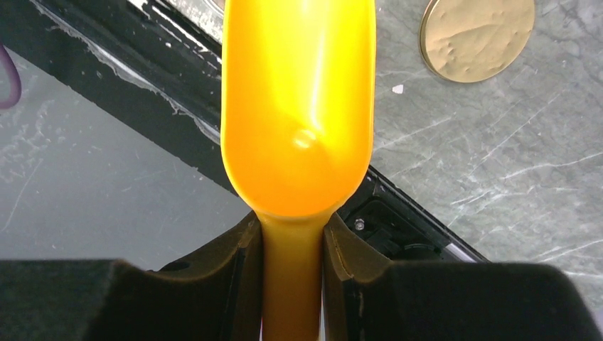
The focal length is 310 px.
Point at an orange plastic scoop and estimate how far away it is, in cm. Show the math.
Position in the image: (298, 52)
Opposite edges: (226, 168), (365, 171)
Size in the image = sqrt((365 - 226)^2 + (171 - 168)^2) = 139 px
Actual size: about 5.3 cm
Distance = focal length * actual size / size in the image = 310 * 5.3 / 139 = 11.8 cm
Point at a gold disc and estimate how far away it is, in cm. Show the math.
Position in the image: (473, 33)
Opposite edges: (419, 41), (526, 41)
Size in the image = 526 - 419 = 107 px
Actual size: about 8.3 cm
Distance = focal length * actual size / size in the image = 310 * 8.3 / 107 = 24.0 cm
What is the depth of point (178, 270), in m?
0.07
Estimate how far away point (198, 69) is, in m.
0.28
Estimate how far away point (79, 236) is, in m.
0.40
